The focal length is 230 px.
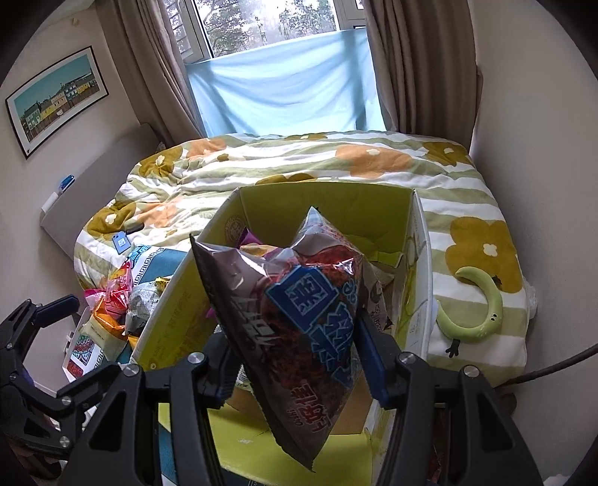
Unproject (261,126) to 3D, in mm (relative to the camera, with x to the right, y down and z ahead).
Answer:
(-245, -824, 1294)

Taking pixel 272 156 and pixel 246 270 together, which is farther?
pixel 272 156

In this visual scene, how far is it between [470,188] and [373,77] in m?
0.832

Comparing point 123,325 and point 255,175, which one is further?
point 255,175

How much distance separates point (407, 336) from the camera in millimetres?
168

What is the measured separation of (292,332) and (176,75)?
1.597 metres

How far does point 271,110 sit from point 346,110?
44.8cm

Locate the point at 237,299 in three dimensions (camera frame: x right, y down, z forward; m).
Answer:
(-0.021, 0.015, 0.075)

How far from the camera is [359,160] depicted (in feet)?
2.473

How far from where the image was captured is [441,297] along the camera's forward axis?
42.2cm

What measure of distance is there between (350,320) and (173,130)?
1.667 metres

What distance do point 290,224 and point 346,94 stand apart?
1.151 m

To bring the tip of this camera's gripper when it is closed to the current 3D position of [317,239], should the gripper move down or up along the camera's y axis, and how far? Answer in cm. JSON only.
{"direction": "up", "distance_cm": 4.4}

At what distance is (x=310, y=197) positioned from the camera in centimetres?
28.7

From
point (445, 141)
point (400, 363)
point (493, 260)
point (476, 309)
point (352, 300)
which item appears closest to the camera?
point (400, 363)

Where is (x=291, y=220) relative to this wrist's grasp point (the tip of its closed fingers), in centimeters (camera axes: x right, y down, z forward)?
(-1.2, -8.6, 18.7)

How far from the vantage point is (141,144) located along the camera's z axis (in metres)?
1.161

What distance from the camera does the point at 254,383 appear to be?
8.1 cm

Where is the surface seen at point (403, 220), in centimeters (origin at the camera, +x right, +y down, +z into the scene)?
(12.6, -4.3, 25.6)

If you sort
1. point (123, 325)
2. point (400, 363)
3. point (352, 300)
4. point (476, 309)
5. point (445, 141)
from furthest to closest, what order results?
point (445, 141)
point (476, 309)
point (123, 325)
point (352, 300)
point (400, 363)

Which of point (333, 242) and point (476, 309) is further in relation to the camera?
point (476, 309)

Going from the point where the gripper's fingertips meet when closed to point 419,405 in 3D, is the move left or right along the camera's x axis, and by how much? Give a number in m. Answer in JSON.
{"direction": "right", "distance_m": 0.034}

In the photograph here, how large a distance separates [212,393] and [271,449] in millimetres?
154

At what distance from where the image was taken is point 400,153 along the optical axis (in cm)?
72.7

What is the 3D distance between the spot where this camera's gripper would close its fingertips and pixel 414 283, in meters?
0.122

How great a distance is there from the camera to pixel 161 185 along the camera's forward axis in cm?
102.6

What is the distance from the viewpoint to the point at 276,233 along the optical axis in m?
0.335
